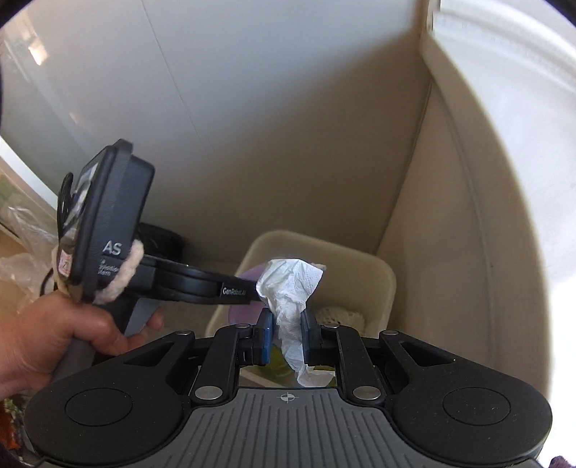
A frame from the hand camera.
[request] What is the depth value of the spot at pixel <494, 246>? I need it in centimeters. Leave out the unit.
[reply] 11.5
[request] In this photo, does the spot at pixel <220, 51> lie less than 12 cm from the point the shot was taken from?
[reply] no
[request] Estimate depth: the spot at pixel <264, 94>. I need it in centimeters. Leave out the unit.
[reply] 32.7
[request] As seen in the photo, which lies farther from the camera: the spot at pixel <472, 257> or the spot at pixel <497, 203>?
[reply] spot at pixel <472, 257>
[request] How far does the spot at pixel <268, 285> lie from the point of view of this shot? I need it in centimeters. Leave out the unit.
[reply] 13.7
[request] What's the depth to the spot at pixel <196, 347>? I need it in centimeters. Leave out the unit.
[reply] 8.0
